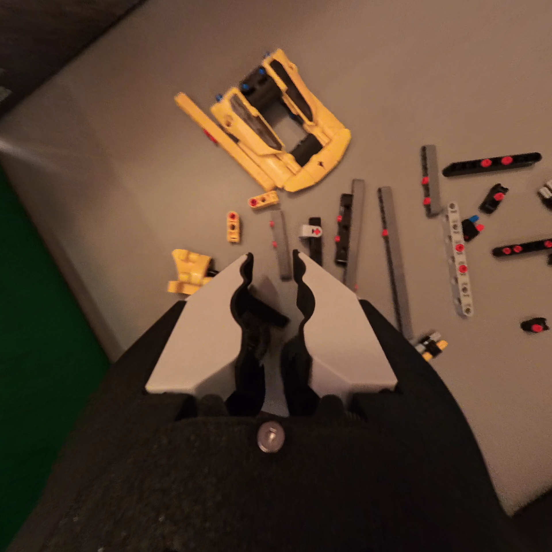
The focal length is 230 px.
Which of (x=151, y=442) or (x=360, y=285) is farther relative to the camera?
(x=360, y=285)

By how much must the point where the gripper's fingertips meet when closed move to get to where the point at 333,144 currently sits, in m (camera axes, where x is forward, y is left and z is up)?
(0.026, -0.044, 0.087)

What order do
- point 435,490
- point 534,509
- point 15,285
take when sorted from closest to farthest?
point 435,490 < point 15,285 < point 534,509

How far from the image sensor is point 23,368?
0.379ft

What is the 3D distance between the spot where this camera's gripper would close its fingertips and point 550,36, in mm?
290

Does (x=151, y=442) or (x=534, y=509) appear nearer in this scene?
(x=151, y=442)

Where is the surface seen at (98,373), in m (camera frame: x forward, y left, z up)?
(0.159, 0.122, -0.067)

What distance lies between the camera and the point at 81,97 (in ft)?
0.608

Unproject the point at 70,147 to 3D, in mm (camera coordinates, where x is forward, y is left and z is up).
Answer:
(184, 163, 103)

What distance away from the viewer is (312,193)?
0.185m

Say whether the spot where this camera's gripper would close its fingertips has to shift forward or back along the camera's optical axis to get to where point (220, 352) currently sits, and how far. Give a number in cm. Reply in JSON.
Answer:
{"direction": "back", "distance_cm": 8.0}

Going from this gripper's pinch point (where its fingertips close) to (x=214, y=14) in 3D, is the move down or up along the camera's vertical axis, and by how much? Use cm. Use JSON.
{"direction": "up", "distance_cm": 19.8}

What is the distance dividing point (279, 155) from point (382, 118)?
3.58 inches

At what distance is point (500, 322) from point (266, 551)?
229 mm

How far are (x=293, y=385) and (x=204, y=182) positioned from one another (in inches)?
6.80

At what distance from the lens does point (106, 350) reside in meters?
0.180

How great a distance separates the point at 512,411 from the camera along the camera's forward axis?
17.8cm

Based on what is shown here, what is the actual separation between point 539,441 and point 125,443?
0.922ft

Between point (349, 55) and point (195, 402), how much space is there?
261 millimetres

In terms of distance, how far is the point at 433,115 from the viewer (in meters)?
0.187

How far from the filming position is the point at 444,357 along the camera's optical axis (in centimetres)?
18.0

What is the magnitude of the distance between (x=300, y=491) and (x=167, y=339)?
0.185 ft

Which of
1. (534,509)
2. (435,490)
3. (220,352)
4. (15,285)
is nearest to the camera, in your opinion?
(435,490)

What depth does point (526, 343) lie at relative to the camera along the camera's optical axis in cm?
18.1

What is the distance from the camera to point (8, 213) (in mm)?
163

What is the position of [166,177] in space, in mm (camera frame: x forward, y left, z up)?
(184, 87, 79)

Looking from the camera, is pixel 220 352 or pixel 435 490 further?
pixel 220 352
